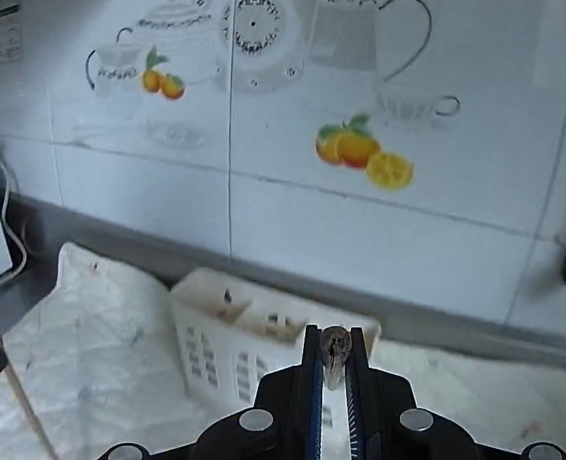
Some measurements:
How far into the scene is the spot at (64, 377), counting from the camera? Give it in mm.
approximately 452 millimeters
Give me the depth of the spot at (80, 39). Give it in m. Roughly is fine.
approximately 0.48 meters
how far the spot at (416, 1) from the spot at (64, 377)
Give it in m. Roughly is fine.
approximately 0.56 meters
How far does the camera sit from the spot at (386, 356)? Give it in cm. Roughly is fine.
approximately 44 centimeters
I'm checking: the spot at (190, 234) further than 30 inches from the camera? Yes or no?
no
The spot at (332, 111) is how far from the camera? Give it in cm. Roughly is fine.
approximately 39 centimeters
